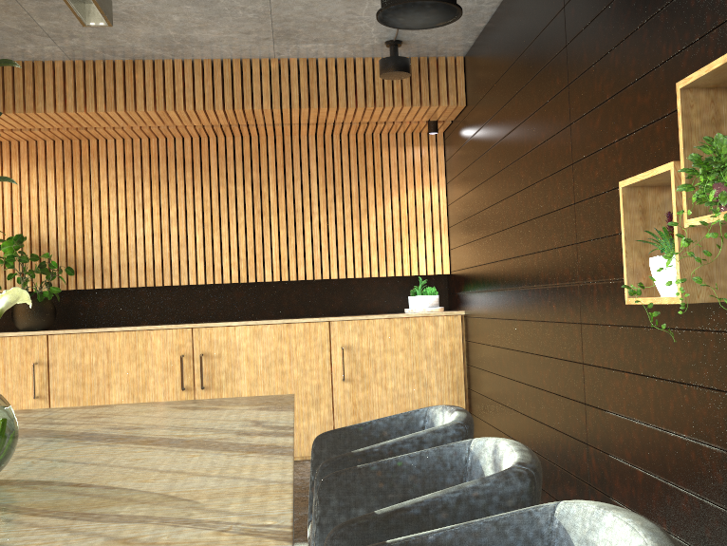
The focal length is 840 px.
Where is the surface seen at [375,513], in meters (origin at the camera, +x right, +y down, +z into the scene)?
(0.03, 0.61, 2.14)

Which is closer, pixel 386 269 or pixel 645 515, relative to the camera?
pixel 645 515

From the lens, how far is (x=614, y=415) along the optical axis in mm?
4133

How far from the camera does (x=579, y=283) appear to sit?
4662 mm

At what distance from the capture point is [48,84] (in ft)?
23.0

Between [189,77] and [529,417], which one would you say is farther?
[189,77]

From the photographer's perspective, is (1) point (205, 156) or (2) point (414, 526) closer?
(2) point (414, 526)

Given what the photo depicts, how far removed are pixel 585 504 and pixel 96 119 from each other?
21.1ft

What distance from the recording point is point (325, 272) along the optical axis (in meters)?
8.28

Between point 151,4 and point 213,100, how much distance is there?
1410mm

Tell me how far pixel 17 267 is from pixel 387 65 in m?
4.02

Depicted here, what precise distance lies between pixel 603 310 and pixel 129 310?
5376 mm

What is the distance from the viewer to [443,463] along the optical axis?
2.74 m

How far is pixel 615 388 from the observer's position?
13.5ft

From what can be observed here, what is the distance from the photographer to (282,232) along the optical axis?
8258mm

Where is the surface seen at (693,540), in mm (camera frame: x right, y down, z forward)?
(1327, 1077, 3335)

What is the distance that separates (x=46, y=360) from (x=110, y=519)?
19.7ft

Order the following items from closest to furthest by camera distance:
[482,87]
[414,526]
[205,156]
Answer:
[414,526], [482,87], [205,156]

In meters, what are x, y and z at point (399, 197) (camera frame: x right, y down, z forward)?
(0.36, -0.77, 8.57)

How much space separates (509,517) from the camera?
6.07ft

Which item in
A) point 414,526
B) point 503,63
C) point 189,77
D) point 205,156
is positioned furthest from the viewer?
point 205,156

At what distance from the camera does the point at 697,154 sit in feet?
8.44

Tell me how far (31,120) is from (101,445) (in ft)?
16.6
